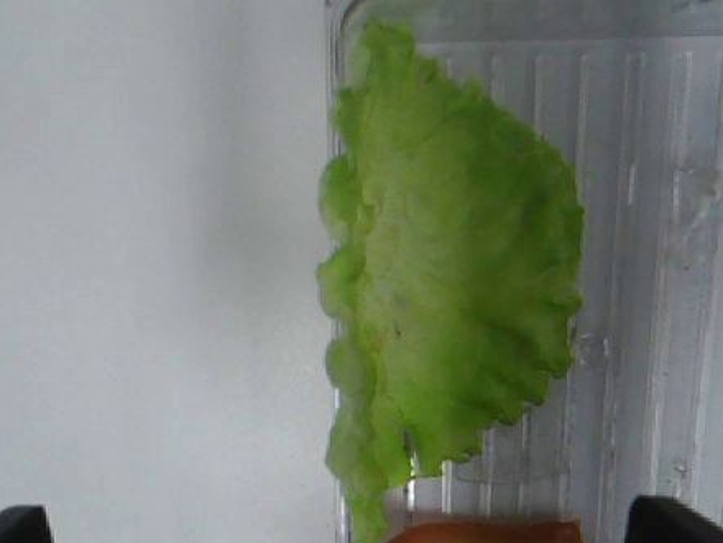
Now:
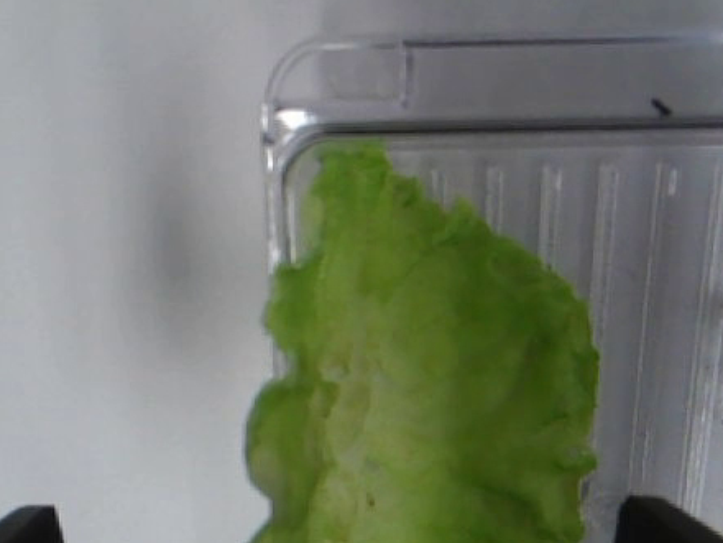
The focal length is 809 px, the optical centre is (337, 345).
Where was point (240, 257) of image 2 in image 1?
[291, 135]
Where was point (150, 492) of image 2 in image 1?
[213, 340]
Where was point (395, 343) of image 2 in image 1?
[418, 196]
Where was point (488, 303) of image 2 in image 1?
[493, 165]
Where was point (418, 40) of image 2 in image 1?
out of view
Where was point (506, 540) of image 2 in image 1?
[509, 370]
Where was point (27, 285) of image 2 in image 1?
[117, 161]
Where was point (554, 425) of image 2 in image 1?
[547, 270]
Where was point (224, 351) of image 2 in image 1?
[276, 216]
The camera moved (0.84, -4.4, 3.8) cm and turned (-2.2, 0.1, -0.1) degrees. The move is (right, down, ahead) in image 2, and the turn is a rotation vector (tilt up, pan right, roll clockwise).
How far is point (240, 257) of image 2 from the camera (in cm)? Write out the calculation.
Match in image 1: (291, 135)
Lens distortion: small
Without the rotation = (291, 135) rotated by (2.2, -0.1, 0.1) degrees = (289, 101)
Parallax in y = 101 − 257 = -156 px
Pixels from centre = 101 − 345 = -244 px
Depth = (focal length × move down − pixels from centre × move ahead) ÷ parallax = (809 × (-4.4) − (-244) × 3.8) ÷ (-156) = (-3559.6 − (-927.2)) ÷ (-156) = -2632.4 ÷ (-156) = 16.9 cm
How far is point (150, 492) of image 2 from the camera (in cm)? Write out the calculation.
Match in image 1: (213, 340)
Lens distortion: small
Without the rotation = (213, 340) rotated by (2.2, -0.1, 0.1) degrees = (211, 309)
Parallax in y = 309 − 492 = -183 px
Pixels from centre = 309 − 345 = -36 px
Depth = (focal length × move down − pixels from centre × move ahead) ÷ parallax = (809 × (-4.4) − (-36) × 3.8) ÷ (-183) = (-3559.6 − (-136.8)) ÷ (-183) = -3422.8 ÷ (-183) = 18.7 cm
